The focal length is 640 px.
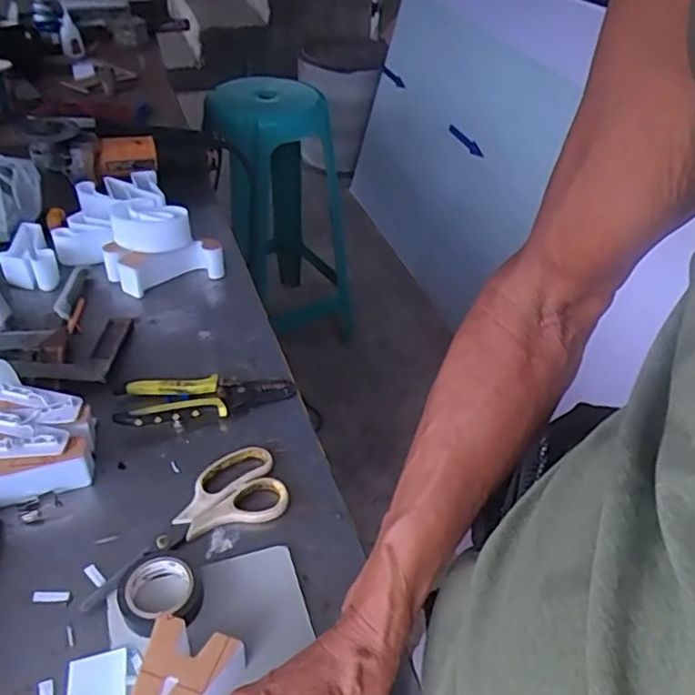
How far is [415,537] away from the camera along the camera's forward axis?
38.0 centimetres

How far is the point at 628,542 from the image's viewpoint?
0.240 metres

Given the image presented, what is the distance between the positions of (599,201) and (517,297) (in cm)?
10.1

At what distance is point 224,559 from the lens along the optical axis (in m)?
0.510

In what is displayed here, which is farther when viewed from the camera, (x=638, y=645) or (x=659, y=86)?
(x=659, y=86)

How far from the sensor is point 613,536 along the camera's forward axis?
0.792 feet

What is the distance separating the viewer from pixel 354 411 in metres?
1.689

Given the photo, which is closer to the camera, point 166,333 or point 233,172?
point 166,333

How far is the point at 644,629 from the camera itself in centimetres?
22.8

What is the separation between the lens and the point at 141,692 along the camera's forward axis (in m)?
0.394

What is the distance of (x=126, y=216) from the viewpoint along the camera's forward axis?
2.493 feet

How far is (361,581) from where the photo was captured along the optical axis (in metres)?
0.392

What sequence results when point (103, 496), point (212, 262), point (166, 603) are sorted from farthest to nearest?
point (212, 262)
point (103, 496)
point (166, 603)

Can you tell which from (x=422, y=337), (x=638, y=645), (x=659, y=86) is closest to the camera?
(x=638, y=645)

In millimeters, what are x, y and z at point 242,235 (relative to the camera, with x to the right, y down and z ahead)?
(-219, -234, 1342)

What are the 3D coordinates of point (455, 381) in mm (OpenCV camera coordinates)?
(69, 22, 413)

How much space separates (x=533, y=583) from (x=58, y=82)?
49.28 inches

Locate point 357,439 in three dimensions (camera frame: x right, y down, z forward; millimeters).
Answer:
(24, 235, 1635)

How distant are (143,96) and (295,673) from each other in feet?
3.575

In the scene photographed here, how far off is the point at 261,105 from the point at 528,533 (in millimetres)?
1367

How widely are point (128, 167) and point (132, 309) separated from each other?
0.297 meters

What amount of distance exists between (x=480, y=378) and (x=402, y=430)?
1276 mm

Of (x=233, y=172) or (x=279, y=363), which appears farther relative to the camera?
(x=233, y=172)
